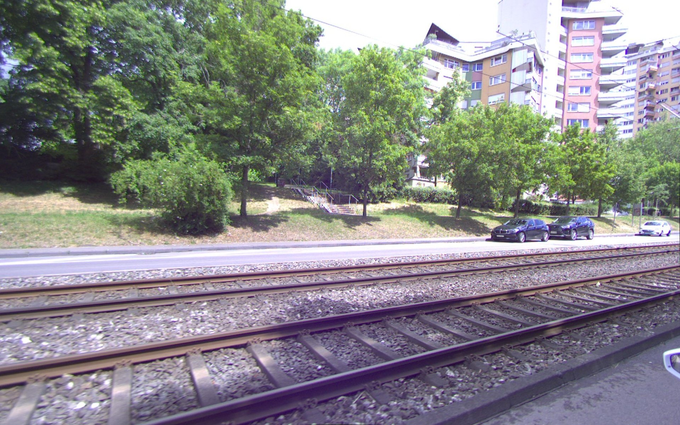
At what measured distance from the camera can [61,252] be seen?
11191mm

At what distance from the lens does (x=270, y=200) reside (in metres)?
26.9

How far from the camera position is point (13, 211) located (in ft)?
46.6

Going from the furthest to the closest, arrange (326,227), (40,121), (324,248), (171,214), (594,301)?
(40,121), (326,227), (171,214), (324,248), (594,301)

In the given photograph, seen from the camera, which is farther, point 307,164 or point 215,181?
point 307,164

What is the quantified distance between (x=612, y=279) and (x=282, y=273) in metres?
8.15

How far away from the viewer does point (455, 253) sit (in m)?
12.1

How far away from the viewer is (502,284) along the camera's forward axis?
7.72 meters

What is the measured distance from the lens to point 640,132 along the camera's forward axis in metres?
76.9

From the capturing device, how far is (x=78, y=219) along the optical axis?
14069mm

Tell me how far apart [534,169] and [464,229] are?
9847mm

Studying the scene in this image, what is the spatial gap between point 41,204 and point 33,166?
4.95 meters

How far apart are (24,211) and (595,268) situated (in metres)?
23.6

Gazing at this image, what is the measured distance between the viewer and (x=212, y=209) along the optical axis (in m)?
15.1

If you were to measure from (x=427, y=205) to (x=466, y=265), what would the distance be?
23601mm

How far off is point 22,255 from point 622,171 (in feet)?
161

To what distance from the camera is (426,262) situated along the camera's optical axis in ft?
34.4

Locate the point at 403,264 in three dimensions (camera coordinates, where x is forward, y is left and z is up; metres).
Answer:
(10.03, -1.74, -1.35)

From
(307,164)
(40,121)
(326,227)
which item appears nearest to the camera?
(307,164)

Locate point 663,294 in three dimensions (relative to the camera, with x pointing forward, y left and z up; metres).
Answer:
(6.89, -6.34, -1.51)

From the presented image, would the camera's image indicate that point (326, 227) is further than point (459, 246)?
Yes

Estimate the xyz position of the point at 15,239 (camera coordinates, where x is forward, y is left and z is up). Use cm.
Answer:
(1195, 1121, -80)

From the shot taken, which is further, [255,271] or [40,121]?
[40,121]
